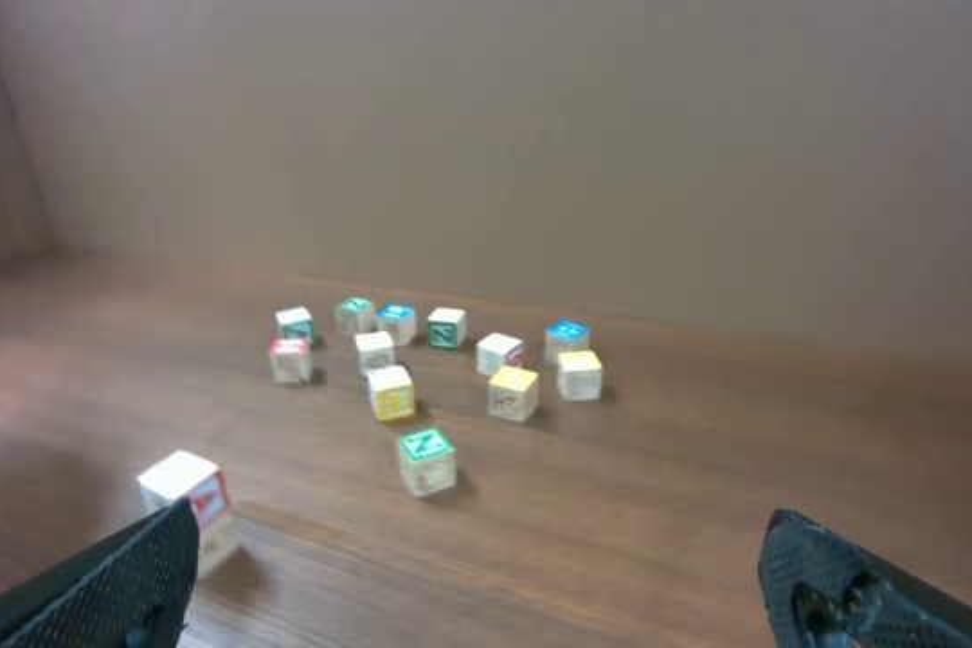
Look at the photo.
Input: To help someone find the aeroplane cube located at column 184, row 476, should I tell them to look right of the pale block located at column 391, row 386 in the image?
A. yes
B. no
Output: B
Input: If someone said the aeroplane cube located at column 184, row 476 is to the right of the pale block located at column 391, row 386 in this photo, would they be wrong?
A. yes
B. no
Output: A
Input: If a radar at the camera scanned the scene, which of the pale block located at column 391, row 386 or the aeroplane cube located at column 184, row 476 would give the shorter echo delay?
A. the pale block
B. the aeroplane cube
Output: B
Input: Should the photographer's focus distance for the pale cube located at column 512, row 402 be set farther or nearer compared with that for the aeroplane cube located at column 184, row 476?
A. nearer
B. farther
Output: B
